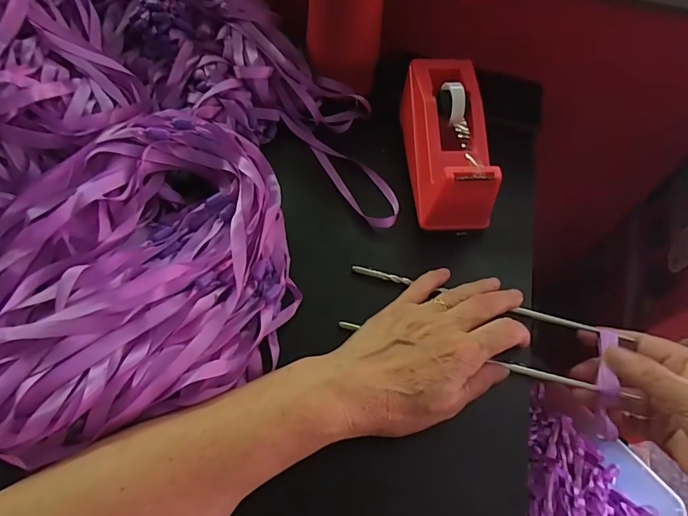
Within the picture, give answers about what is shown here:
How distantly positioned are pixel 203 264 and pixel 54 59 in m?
0.237

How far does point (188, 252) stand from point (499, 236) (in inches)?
10.51

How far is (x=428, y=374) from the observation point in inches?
10.97

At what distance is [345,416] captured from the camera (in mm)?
260

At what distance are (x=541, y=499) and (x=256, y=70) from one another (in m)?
0.658

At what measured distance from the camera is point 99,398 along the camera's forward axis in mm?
253

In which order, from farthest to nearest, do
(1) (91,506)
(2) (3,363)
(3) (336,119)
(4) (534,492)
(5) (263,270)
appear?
(4) (534,492)
(3) (336,119)
(5) (263,270)
(2) (3,363)
(1) (91,506)

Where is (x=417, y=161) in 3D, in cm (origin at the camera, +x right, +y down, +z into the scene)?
(6.6, -8.6, 39.1)

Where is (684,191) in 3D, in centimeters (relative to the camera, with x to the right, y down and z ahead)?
(41.6, -8.1, 53.6)

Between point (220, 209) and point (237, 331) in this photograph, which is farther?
point (220, 209)

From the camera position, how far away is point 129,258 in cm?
30.1

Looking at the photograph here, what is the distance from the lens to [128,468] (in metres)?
0.233

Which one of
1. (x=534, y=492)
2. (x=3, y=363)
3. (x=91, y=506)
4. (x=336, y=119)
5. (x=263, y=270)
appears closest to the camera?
(x=91, y=506)

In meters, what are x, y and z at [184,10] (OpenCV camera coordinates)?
(-0.161, -0.250, 0.443)

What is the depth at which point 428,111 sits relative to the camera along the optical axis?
1.242 feet

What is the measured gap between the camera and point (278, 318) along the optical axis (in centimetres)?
32.5

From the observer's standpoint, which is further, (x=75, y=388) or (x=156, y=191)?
(x=156, y=191)

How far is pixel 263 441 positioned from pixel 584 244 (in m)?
0.597

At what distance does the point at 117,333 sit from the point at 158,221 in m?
0.112

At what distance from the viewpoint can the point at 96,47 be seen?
41.0cm

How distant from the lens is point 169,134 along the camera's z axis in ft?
1.109

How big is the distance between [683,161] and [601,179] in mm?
91
